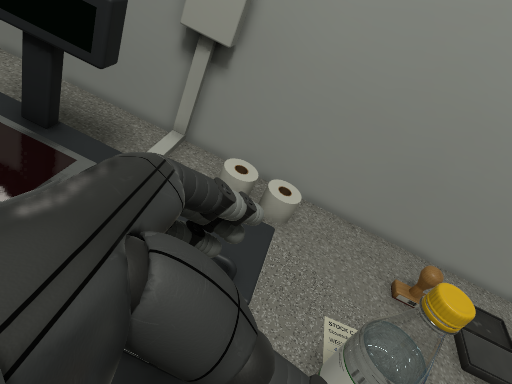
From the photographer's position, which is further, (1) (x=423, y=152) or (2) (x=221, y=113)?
(2) (x=221, y=113)

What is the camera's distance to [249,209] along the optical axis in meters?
0.167

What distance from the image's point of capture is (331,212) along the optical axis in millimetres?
703

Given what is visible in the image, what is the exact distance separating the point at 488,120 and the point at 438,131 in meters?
0.068

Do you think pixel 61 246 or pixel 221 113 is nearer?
pixel 61 246

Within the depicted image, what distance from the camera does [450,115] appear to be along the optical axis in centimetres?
56.2

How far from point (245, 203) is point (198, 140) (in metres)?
0.548

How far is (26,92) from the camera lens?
0.471 m

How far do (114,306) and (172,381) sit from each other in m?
0.311

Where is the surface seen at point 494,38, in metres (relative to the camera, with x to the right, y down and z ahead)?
(0.321, -0.207, 0.499)

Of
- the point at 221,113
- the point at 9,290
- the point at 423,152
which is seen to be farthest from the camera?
the point at 221,113

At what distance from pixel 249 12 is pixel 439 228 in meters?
0.489

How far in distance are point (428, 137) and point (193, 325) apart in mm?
597

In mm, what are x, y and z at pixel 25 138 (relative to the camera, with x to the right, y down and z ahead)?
(-290, -67, 466)

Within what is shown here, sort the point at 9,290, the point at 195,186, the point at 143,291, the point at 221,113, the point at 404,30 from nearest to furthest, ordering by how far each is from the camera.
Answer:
the point at 9,290, the point at 143,291, the point at 195,186, the point at 404,30, the point at 221,113

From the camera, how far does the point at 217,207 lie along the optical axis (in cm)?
14.7

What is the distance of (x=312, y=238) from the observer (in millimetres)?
617

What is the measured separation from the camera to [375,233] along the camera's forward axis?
70.2 centimetres

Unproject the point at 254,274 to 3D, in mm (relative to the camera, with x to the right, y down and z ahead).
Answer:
(-2, 84, 376)

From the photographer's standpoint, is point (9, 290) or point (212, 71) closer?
point (9, 290)

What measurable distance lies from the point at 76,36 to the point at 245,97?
287 millimetres

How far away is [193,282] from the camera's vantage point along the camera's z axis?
7.7 cm

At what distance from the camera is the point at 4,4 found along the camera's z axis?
40.5 cm
